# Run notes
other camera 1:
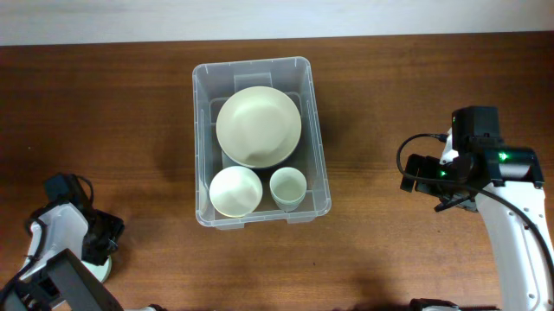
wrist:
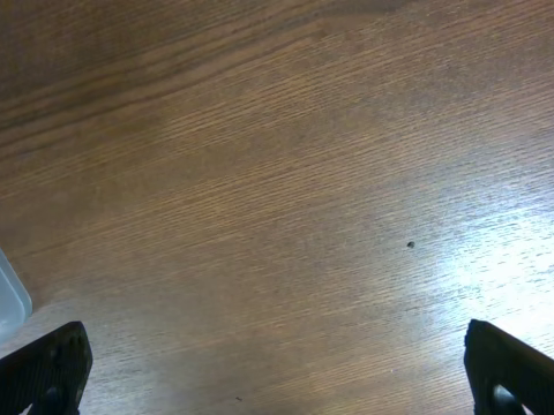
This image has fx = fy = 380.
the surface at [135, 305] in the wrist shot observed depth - 276 mm
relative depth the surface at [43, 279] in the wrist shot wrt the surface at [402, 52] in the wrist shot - 42 mm
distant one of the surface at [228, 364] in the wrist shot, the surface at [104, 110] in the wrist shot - The surface at [228, 364] in the wrist shot
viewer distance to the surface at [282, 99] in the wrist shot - 241 mm
